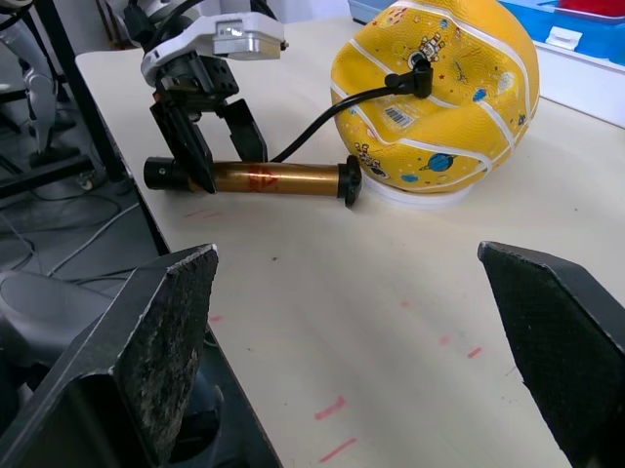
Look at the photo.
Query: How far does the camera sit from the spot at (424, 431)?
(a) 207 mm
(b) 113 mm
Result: a
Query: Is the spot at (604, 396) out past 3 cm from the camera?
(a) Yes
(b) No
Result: a
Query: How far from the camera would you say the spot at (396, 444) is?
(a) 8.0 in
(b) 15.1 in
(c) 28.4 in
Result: a
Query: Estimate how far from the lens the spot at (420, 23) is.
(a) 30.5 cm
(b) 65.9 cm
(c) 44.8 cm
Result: a
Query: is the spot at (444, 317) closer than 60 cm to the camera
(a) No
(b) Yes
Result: b
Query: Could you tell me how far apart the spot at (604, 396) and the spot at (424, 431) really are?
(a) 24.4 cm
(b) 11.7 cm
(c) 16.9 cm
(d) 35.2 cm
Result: c
